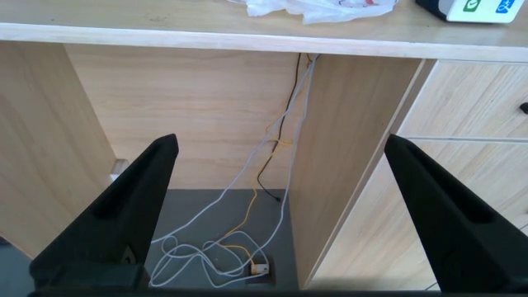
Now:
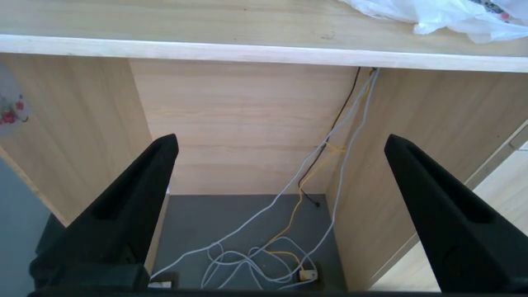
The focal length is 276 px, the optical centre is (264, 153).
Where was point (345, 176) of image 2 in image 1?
[297, 170]
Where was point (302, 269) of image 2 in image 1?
[252, 263]
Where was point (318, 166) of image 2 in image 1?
[274, 160]
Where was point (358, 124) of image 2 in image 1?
[304, 118]
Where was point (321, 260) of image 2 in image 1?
[273, 254]
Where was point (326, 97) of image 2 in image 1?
[270, 90]
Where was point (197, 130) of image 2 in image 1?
[147, 123]
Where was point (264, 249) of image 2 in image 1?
[218, 243]
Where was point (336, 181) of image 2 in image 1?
[292, 175]
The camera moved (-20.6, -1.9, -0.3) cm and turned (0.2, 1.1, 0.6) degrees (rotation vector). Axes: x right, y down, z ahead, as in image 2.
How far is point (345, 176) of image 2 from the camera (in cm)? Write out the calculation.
Match in image 1: (297, 170)
Lens distortion: small
Corrected for the turn = (297, 170) rotated by (-0.2, -1.1, -0.6) degrees = (292, 171)
Shift in x = 292 − 345 = -53 px
Pixels from centre = 292 − 264 = 28 px
Depth = (focal length × move right − pixels from centre × move ahead) / shift = (276 × (-20.6) − 28 × (-0.3)) / (-53) = (-5685.6 − (-8.4)) / (-53) = -5677.2 / (-53) = 107.1 cm
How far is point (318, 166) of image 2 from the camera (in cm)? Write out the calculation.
Match in image 1: (274, 160)
Lens distortion: small
Corrected for the turn = (274, 160) rotated by (-0.2, -1.1, -0.6) degrees = (269, 161)
Shift in x = 269 − 318 = -49 px
Pixels from centre = 269 − 264 = 5 px
Depth = (focal length × move right − pixels from centre × move ahead) / shift = (276 × (-20.6) − 5 × (-0.3)) / (-49) = (-5685.6 − (-1.5)) / (-49) = -5684.1 / (-49) = 116.0 cm
